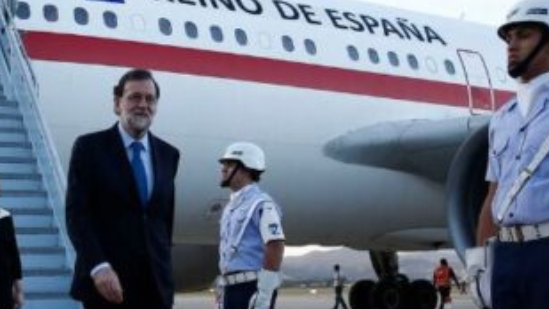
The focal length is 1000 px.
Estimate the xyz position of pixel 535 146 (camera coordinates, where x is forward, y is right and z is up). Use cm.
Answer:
(349, 86, 2)

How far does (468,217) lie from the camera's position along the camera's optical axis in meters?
8.91

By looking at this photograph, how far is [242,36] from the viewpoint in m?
10.7

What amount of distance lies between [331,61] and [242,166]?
6.23 m

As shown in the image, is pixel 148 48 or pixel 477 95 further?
pixel 477 95

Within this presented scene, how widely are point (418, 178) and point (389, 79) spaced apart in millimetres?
1233

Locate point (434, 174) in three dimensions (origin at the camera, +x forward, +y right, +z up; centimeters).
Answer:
(1221, 187, -25)

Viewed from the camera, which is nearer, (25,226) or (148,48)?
(25,226)

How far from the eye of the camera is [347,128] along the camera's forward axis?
451 inches

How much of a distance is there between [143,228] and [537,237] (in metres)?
1.41

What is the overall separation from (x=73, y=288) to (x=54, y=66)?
5.74 m

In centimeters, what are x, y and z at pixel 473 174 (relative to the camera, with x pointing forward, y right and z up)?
(908, 172, -19)

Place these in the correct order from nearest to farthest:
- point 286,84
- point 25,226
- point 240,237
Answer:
1. point 240,237
2. point 25,226
3. point 286,84

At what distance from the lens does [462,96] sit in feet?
42.6

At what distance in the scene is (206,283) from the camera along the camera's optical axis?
42.4ft

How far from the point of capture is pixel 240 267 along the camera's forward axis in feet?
17.7

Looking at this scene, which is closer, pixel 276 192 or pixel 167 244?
pixel 167 244

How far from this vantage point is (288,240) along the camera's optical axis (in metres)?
12.5

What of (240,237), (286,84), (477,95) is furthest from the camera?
(477,95)

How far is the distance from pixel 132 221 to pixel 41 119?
449cm

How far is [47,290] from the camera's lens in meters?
6.77

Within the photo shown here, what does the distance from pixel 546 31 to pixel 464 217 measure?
545 centimetres

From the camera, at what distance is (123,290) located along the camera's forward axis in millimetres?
3757
